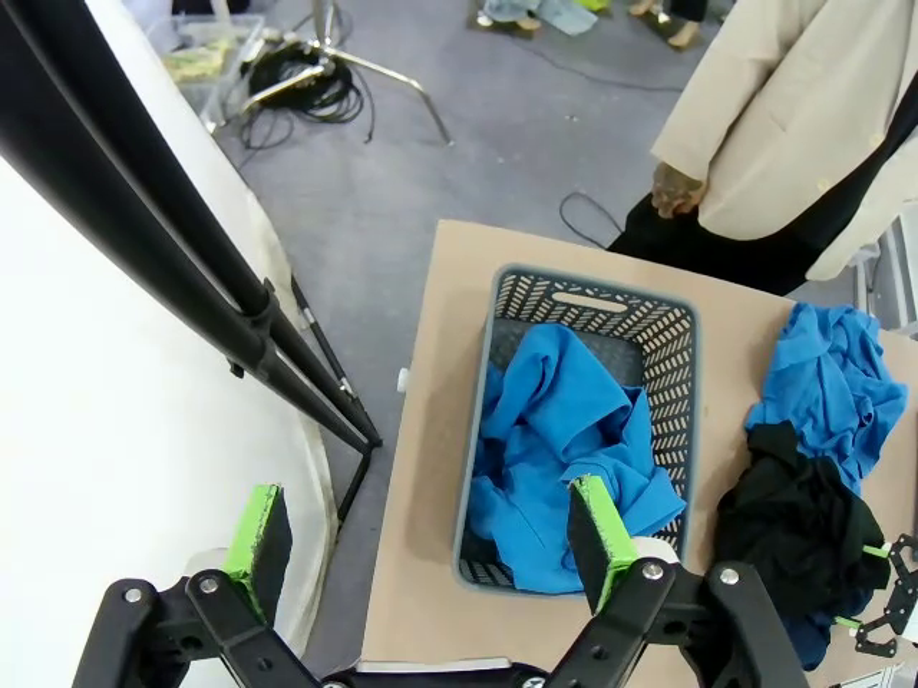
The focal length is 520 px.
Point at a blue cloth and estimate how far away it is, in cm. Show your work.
Pixel: (560, 422)
Opposite edges: (471, 527), (643, 391)
Apparent size = √((643 - 471)² + (527 - 391)²) = 219 px
Physical size ≈ 21.1 cm
Depth = focal length × physical size / apparent size = 520 × 21.1 / 219 = 50.1 cm
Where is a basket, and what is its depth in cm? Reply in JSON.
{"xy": [641, 333], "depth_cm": 58.7}
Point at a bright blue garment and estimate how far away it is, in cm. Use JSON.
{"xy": [829, 386], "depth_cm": 58.0}
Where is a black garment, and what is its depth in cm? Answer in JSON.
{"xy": [792, 522], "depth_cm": 50.6}
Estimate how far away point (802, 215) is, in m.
0.689
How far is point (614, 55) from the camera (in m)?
1.900
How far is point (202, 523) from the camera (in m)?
0.595
